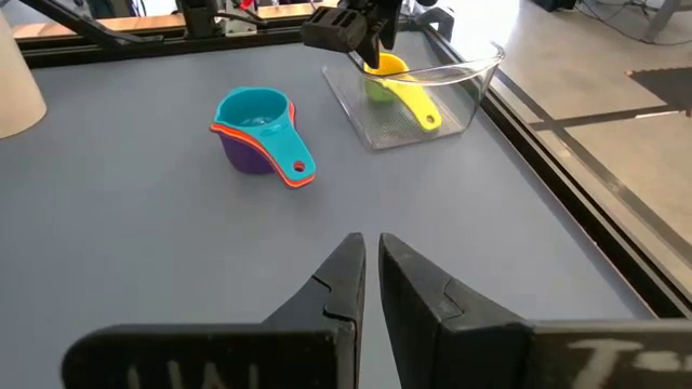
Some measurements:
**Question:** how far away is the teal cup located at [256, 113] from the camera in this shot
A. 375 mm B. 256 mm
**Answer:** A

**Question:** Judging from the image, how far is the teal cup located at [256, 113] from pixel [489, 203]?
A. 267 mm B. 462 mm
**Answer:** A

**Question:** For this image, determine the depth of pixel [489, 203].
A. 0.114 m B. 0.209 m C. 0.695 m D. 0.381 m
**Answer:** D

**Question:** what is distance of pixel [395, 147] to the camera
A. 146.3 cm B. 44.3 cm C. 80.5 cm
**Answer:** B

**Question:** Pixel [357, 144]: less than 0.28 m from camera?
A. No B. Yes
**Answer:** A

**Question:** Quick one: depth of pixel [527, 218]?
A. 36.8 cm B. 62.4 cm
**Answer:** A

